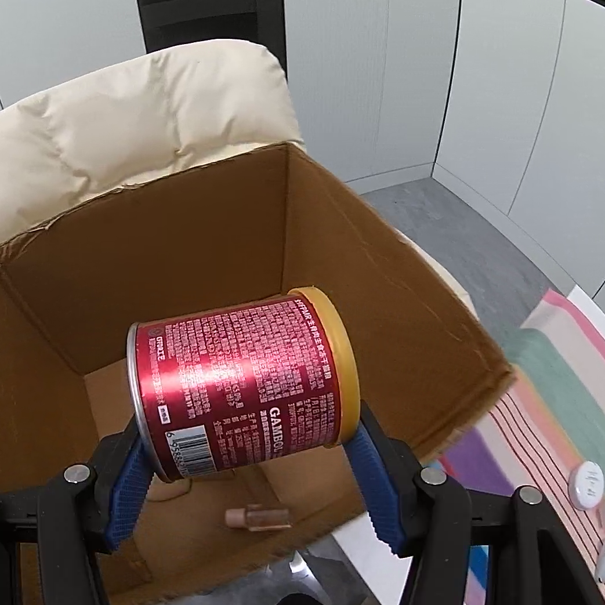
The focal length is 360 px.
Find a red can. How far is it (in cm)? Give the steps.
Location: (254, 382)
Edges: (134, 406), (354, 359)
Span in the image = √((354 − 134)² + (406 − 359)²) = 225 px
Physical span ≈ 5.9 cm
Distance = focal length × physical span ÷ span in the image = 360 × 5.9 ÷ 225 = 9.4 cm
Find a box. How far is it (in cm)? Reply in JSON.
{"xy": [254, 225], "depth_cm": 36.3}
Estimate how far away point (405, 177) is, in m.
1.35
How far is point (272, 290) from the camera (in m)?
0.46
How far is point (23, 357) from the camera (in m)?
0.26
